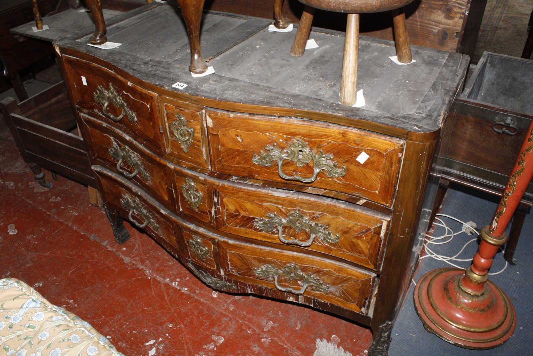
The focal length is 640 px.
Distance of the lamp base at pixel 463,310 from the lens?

193.1 cm

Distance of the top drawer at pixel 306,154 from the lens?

150.2 cm

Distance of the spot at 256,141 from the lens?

153.3 cm

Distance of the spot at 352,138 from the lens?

143.5 cm

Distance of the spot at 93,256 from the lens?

228.4 cm

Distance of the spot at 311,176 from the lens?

152.0 cm

